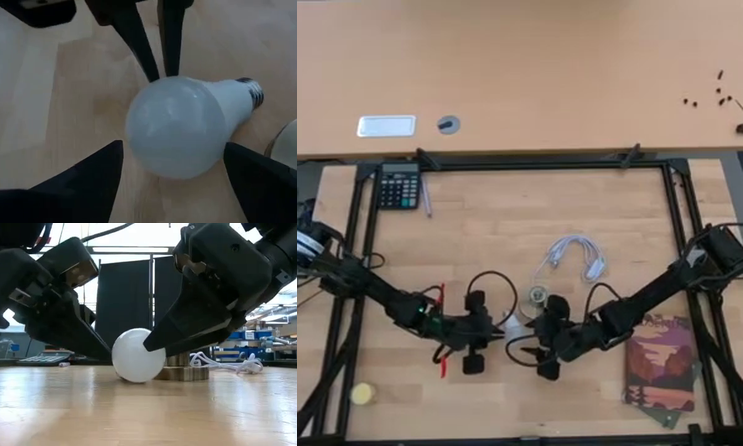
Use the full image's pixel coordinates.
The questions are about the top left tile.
(1) Robot: what's my move to the lightbulb at (x=180, y=123) in my own frame, on all axes? (Unit: cm)
Solution: right 0.3 centimeters, up 1.6 centimeters, back 0.5 centimeters
